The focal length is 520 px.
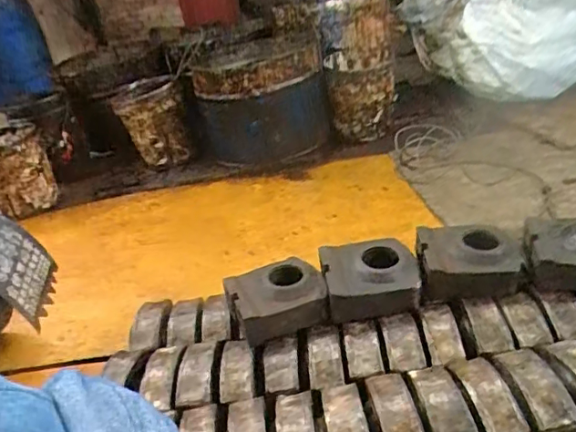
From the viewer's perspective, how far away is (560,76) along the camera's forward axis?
7.947 ft

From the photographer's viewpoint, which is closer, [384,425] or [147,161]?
[384,425]

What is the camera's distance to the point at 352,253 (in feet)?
3.527

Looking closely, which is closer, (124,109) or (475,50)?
(124,109)

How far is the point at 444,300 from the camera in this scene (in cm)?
101.0

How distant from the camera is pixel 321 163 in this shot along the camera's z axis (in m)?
2.293

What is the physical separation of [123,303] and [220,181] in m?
0.800

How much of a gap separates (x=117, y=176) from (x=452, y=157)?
1679 millimetres

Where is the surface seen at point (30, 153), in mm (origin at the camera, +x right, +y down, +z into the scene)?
(-1121, -272, 2264)

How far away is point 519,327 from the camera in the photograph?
0.953 metres

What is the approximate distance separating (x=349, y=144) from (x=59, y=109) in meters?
1.530

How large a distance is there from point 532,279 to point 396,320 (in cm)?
27.6

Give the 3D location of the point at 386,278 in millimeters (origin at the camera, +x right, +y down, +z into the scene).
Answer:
(193, 122, 1017)

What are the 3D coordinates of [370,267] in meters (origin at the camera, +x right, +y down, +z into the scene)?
(0.164, 0.103, 1.036)

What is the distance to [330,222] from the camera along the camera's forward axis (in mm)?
1741

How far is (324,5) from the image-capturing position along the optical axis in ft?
7.639

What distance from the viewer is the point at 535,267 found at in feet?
3.324

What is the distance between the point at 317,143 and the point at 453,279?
130.0 centimetres

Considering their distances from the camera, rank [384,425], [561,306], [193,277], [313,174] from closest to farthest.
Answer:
[384,425] < [561,306] < [193,277] < [313,174]

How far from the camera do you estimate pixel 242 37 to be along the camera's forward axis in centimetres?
245.2

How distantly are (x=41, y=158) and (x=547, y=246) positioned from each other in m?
2.077

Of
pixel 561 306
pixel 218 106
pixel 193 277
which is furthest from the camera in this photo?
pixel 218 106

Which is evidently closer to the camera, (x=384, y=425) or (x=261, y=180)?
(x=384, y=425)
